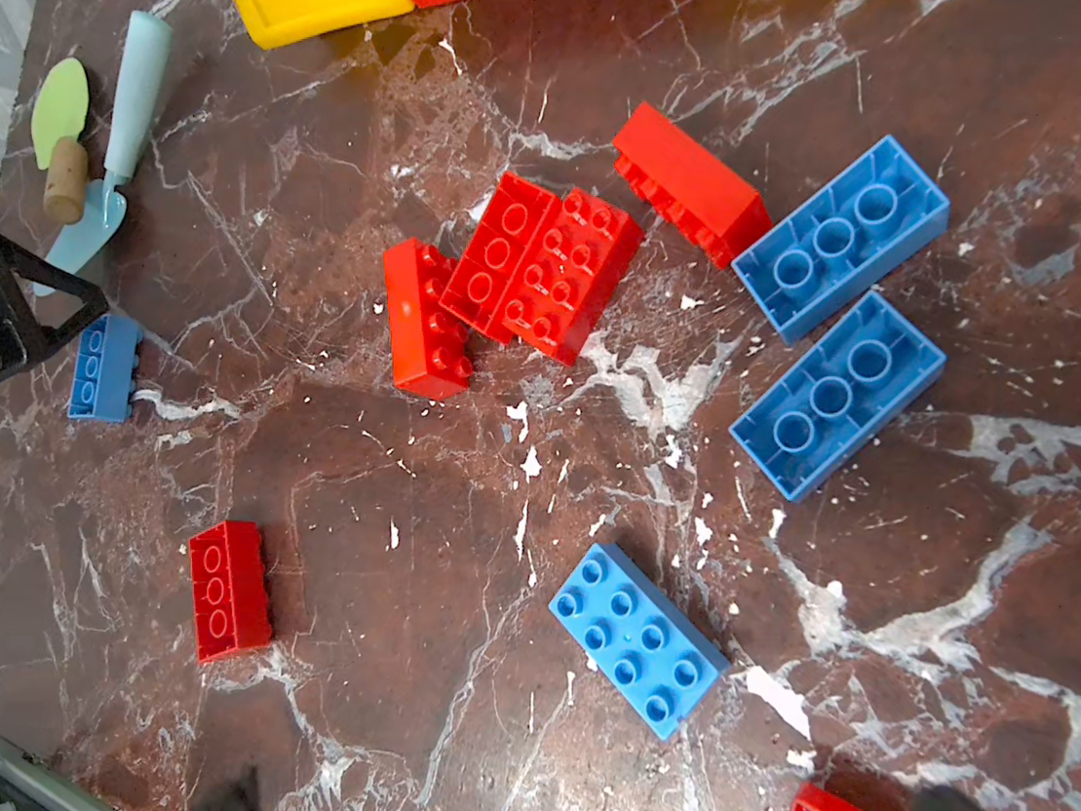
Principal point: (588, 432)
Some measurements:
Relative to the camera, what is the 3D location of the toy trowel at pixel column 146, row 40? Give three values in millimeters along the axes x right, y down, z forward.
(-290, -250, 446)
